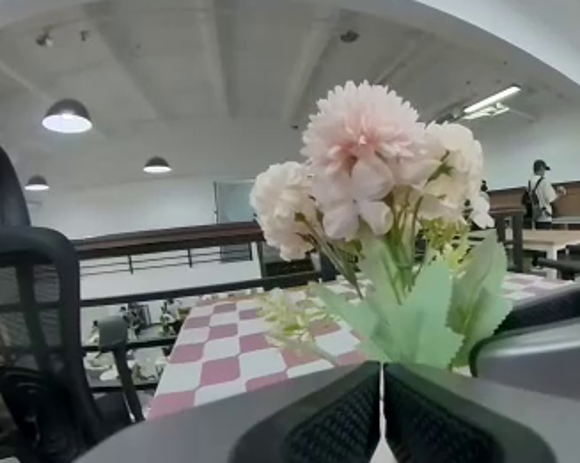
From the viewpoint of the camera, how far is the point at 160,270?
6374 millimetres

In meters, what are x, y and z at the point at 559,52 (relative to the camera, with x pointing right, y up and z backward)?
(2.453, 1.849, -1.439)

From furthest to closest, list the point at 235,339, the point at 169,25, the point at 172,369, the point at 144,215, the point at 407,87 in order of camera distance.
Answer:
the point at 144,215 → the point at 407,87 → the point at 169,25 → the point at 235,339 → the point at 172,369

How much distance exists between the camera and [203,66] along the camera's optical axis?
12.390 feet

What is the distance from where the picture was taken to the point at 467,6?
3.910 ft

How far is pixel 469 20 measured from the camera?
1.194 meters

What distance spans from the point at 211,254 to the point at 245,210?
1.341 meters

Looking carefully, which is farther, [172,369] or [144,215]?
[144,215]

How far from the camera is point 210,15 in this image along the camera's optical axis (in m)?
2.678

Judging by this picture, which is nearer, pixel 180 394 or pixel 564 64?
pixel 180 394

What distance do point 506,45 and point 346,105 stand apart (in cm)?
233.4

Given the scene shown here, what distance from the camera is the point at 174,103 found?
4780mm

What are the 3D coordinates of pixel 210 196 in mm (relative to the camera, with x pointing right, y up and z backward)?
(-1802, 785, -6198)

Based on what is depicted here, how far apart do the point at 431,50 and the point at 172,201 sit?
5689 mm

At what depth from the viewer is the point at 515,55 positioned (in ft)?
4.593

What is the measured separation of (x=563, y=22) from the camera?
1440 mm

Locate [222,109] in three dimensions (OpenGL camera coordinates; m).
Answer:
(-1.423, 2.404, -5.273)

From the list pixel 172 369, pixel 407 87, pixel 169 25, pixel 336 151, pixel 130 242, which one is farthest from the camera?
pixel 407 87

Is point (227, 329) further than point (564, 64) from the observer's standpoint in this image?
No

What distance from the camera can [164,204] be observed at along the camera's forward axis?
5.895m

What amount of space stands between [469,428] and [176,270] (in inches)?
277.19

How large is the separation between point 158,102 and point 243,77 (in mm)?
1652

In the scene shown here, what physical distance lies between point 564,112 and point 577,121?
1.144 ft
